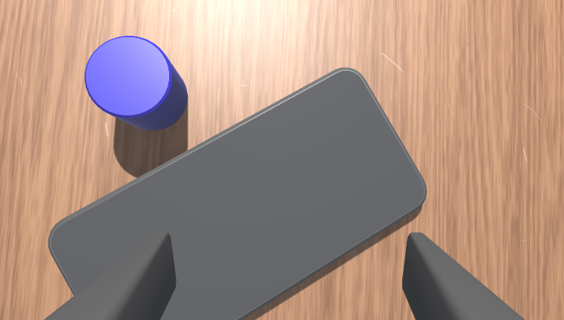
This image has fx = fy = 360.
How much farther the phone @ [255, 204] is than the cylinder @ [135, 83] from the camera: 2.1 cm.
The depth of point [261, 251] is 14.2 cm.
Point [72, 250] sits 13.8 cm from the camera.
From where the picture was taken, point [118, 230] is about 13.9 cm away.
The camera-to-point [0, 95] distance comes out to 14.8 cm.
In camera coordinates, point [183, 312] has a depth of 13.9 cm.
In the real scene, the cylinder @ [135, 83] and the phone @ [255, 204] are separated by 6.2 cm, point to point.
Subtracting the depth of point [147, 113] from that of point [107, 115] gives 2.7 cm.
